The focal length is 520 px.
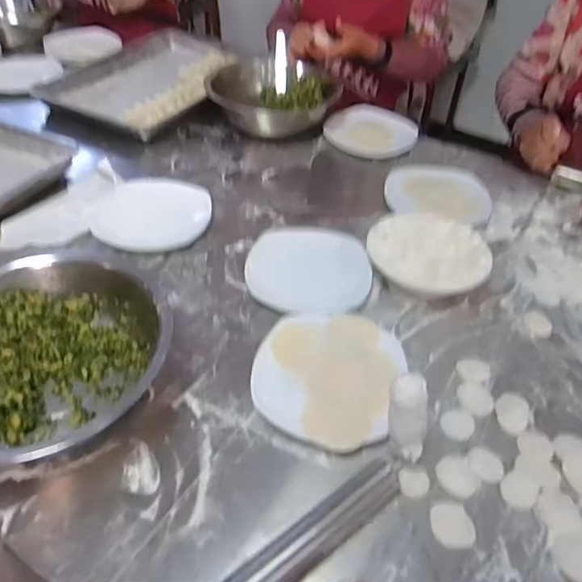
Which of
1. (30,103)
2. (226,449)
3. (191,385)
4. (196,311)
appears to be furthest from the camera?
(30,103)

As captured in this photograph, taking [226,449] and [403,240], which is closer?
[226,449]

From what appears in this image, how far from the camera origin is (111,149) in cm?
105.6

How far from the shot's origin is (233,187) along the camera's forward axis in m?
0.94

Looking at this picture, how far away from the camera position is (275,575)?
0.44 metres

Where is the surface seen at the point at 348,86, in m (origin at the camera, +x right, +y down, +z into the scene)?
(0.151, -0.540, 1.351)

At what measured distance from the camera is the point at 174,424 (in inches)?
23.28

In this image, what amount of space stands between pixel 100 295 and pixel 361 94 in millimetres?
961

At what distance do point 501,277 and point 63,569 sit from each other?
0.69 metres

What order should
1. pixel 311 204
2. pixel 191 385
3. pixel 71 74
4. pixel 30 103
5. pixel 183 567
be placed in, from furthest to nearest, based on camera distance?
1. pixel 71 74
2. pixel 30 103
3. pixel 311 204
4. pixel 191 385
5. pixel 183 567

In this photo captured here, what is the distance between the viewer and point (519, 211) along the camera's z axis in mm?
950

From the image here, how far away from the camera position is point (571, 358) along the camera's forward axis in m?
0.69

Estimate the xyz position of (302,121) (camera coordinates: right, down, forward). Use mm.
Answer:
(24, -362, 1091)

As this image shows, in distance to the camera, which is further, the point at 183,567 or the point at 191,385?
the point at 191,385

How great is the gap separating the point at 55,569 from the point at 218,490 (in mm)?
162

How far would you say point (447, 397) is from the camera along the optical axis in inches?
24.82

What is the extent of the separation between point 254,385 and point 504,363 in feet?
1.07

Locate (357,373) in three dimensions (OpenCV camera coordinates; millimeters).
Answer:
(81, 100, 632)

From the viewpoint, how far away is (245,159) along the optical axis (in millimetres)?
1033

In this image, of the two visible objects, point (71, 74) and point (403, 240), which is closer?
point (403, 240)

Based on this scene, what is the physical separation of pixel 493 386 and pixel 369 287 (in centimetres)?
21.3

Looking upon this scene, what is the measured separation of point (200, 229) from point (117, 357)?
0.881 ft

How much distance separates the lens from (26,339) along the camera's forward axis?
2.069 ft
